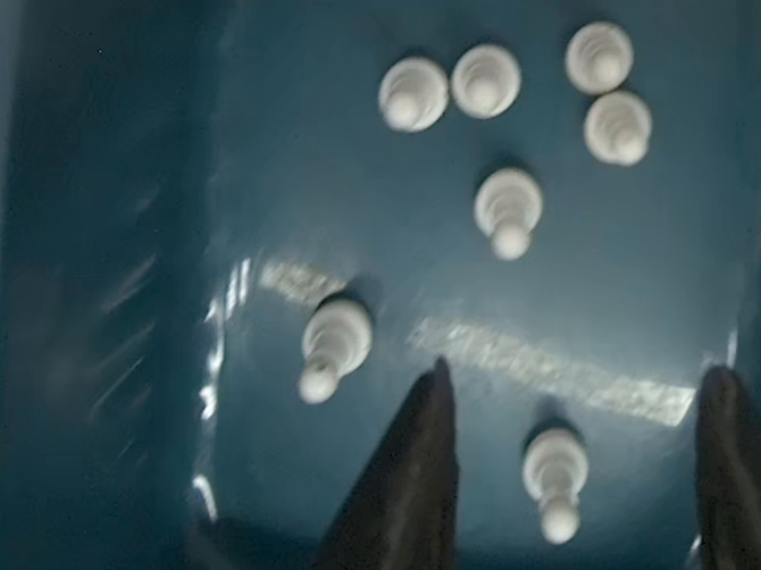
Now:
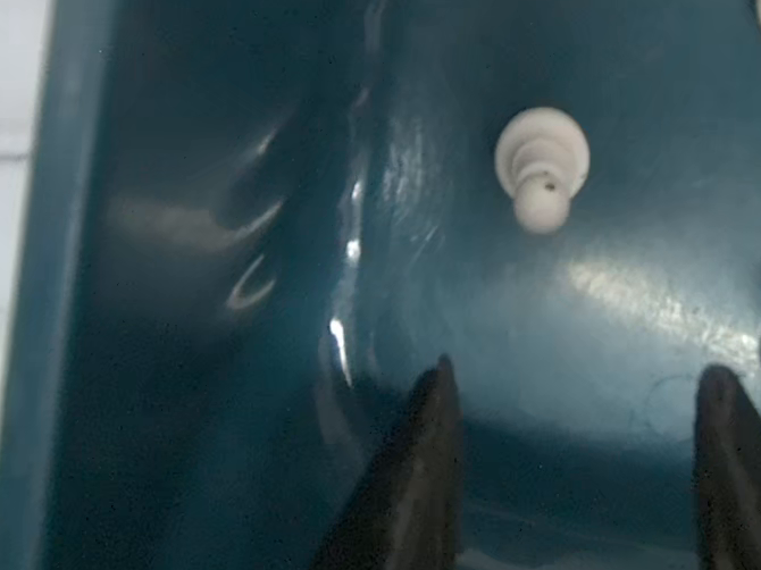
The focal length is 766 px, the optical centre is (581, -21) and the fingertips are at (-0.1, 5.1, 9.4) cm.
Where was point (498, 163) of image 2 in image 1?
[304, 348]
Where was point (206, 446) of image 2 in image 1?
out of view
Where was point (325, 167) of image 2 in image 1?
[180, 367]
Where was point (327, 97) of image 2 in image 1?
[176, 317]
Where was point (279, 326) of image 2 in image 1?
[154, 488]
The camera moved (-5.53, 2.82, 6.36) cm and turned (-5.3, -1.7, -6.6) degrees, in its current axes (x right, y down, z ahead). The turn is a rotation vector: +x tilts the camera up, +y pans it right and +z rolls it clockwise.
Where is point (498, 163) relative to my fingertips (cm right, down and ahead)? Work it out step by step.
Match in image 1: (304, 348)
Lens distortion: small
Without the rotation = (304, 348) rotated by (5.3, 1.7, 6.6) degrees = (304, 230)
Disparity in x = 304 − 498 = -194 px
Pixels from centre = 304 − 581 = -277 px
Depth = (focal length × move right − pixels from centre × move ahead) / disparity = (766 × (-5.53) − (-277) × 6.36) / (-194) = (-4235.98 − (-1761.72)) / (-194) = -2474.26 / (-194) = 12.8 cm
Right of the camera ≈ -1.4 cm
Down from the camera ≈ 2.9 cm
Offset = (right, down, depth) − fingertips = (-1.4, 2.9, 12.8) − (-0.1, 5.1, 9.4) = (-1.3, -2.2, 3.4) cm
Would the fingertips close on that exact spot? no
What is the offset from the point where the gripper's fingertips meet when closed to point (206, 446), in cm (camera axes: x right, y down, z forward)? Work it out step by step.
Match in image 1: out of view, so can't triangulate
Estimated depth ≈ 10.3 cm
Right of the camera ≈ -5.1 cm
Down from the camera ≈ 5.9 cm
Offset = (right, down, depth) − fingertips = (-5.1, 5.9, 10.3) − (-0.1, 5.1, 9.4) = (-5.0, 0.8, 0.9) cm
Would the fingertips close on that exact spot? maybe
